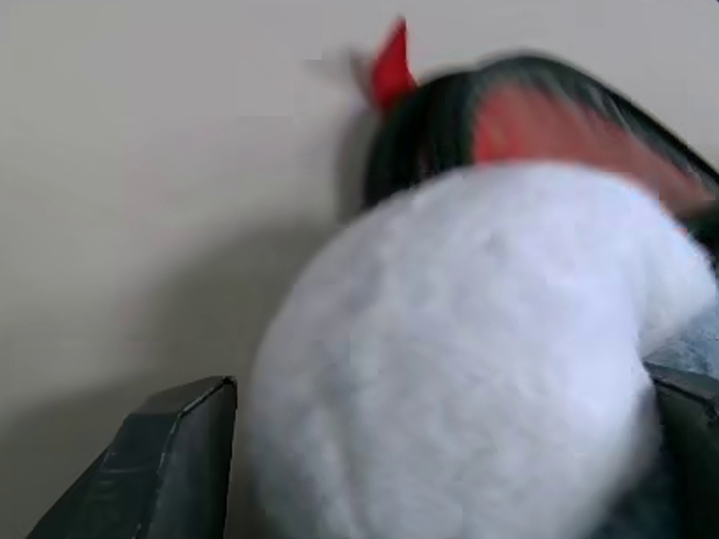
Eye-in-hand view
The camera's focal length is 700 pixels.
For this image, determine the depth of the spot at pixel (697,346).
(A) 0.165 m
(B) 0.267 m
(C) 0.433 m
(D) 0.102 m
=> (D)
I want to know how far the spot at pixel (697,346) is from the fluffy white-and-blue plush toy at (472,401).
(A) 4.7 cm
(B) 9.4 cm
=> (A)
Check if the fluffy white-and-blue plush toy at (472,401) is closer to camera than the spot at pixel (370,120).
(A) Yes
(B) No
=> (A)
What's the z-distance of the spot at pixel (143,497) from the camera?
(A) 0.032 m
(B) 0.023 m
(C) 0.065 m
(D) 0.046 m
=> (C)
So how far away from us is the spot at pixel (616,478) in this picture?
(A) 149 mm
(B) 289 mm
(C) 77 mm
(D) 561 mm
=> (C)
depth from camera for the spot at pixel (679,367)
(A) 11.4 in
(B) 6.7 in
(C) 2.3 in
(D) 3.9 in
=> (D)
